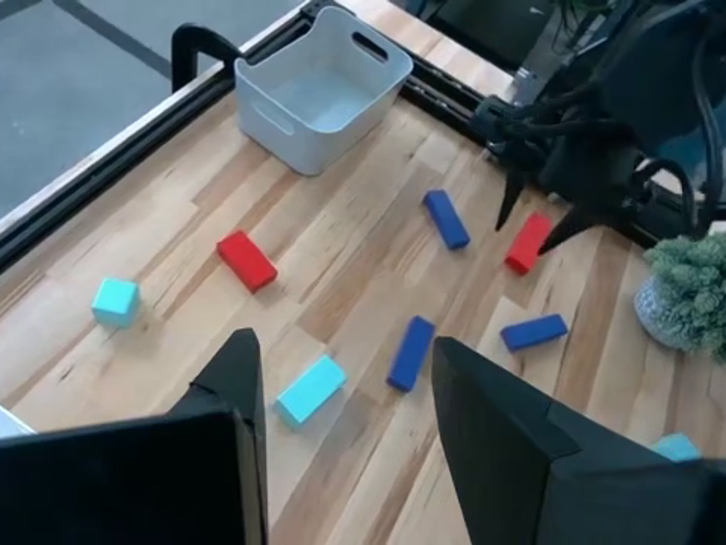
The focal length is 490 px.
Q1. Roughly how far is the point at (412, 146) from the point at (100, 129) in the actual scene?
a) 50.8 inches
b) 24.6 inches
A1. a)

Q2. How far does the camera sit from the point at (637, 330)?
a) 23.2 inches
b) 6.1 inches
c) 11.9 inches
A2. a)

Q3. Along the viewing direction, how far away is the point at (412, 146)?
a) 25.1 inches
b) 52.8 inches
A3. a)

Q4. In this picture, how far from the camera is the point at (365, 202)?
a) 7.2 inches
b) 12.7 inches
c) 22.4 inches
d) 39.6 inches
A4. c)

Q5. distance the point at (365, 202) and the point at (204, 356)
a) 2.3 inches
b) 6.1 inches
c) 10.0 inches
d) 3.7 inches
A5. c)

